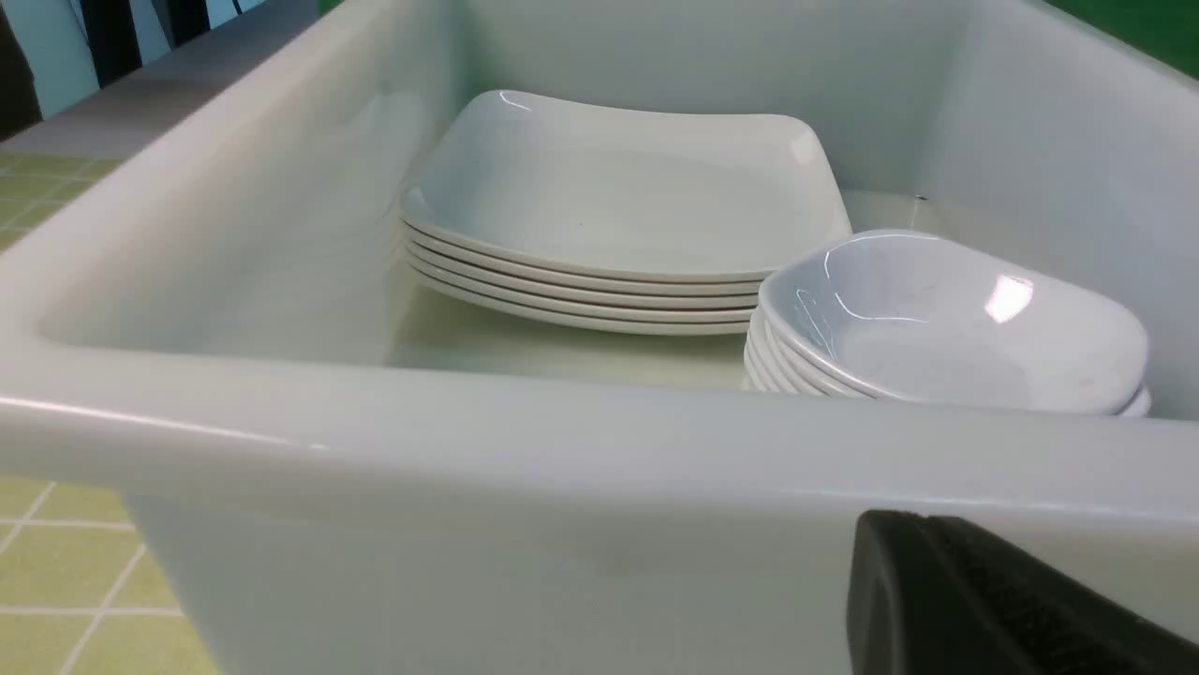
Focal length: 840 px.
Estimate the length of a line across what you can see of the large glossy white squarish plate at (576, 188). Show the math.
True span ≈ 23.5 cm
Opposite edges: (420, 171), (844, 210)
Span in the image = √((844 − 420)² + (210 − 171)²) = 426 px
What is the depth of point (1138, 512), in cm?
12.9
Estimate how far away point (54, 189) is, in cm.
61.4
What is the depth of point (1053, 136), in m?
0.464
